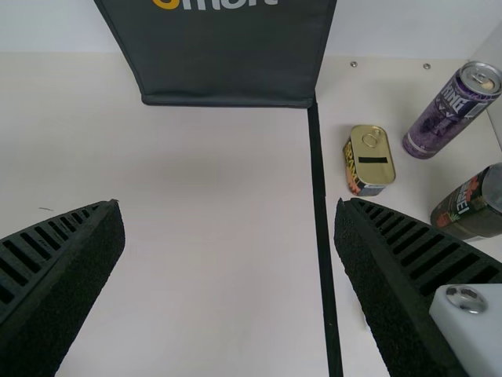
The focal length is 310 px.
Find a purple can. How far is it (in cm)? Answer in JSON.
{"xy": [474, 86], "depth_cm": 37.2}
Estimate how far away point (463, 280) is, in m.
0.071
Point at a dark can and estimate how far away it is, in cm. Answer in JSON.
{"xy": [469, 214], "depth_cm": 37.1}
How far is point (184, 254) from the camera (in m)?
0.431
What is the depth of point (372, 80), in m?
0.572
